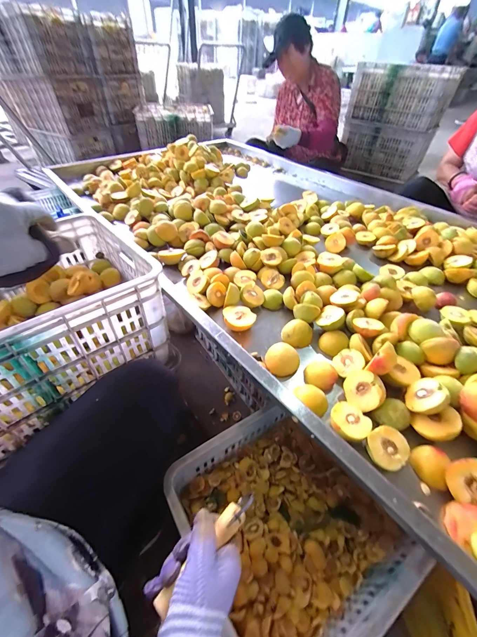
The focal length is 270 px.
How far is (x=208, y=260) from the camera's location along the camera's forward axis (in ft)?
2.465

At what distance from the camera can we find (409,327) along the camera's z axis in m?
0.547

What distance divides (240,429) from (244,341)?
18.8 cm

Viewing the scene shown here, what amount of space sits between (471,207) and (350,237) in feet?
1.906

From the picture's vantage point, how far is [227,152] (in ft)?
5.292

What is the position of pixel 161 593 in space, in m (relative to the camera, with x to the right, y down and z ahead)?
(-0.077, 0.274, 0.267)

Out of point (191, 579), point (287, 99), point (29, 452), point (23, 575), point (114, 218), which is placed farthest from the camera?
point (287, 99)

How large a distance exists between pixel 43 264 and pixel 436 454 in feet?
2.036

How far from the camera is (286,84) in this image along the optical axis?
4.898 feet

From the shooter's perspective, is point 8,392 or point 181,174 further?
point 181,174

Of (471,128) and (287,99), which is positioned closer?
(471,128)

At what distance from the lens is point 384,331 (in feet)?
1.812

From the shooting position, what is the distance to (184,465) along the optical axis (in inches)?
20.29

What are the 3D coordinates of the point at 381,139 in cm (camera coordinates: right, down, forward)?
(88.7, -111.1, 166.3)

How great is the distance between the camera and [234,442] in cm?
58.8

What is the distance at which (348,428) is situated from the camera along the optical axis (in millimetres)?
423

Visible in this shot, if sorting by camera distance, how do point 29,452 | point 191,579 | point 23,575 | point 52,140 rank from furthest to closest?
point 52,140, point 29,452, point 191,579, point 23,575

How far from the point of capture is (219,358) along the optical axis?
97.3cm

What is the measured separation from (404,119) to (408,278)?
1363mm

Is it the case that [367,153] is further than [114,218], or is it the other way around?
[367,153]

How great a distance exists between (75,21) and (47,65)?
1.066ft

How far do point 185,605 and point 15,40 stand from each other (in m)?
2.244

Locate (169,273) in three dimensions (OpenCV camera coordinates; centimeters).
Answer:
(-19.7, -12.9, 76.8)
